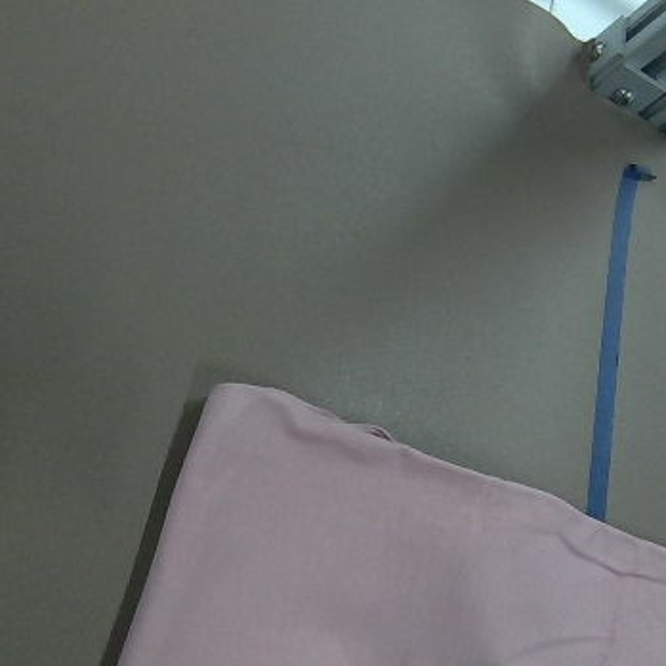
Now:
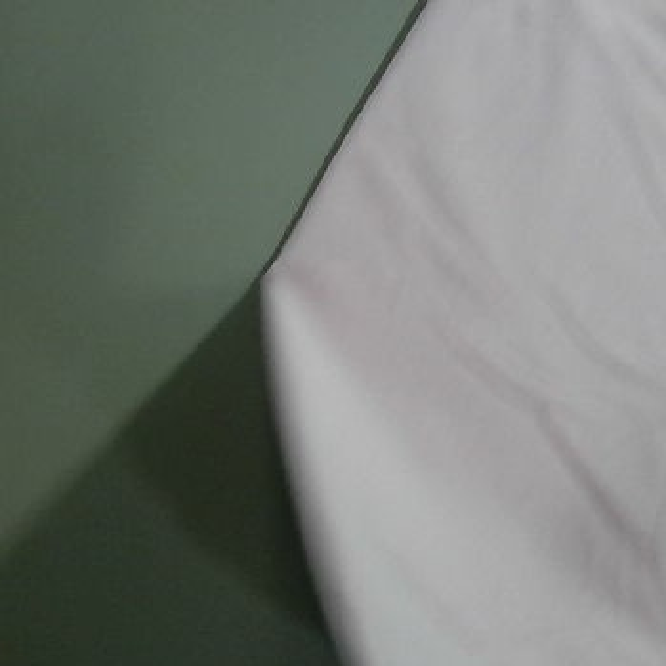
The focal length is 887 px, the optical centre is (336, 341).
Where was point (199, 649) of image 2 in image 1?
out of view
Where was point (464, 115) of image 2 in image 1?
out of view
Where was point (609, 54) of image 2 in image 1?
out of view
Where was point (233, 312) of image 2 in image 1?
out of view
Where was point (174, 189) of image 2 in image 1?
out of view
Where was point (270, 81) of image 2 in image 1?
out of view
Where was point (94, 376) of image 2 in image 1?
out of view
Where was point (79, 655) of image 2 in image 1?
out of view
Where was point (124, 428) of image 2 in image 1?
out of view
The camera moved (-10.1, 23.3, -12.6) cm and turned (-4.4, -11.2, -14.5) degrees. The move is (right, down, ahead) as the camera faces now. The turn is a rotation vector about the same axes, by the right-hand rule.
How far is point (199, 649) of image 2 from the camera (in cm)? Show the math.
Match in image 1: out of view, so can't triangulate
Depth by eye: about 30.9 cm
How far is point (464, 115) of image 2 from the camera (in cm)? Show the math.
Match in image 1: out of view, so can't triangulate
Depth by eye: about 37.6 cm
